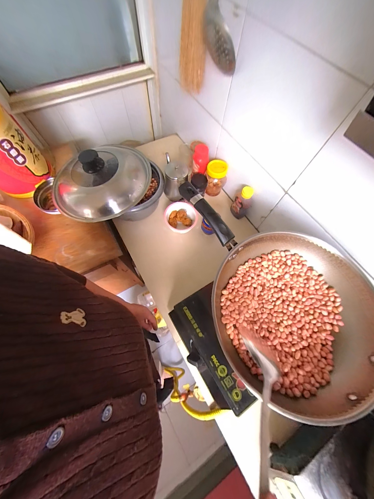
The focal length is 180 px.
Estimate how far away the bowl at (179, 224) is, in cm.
68.4
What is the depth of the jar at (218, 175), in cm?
73.6
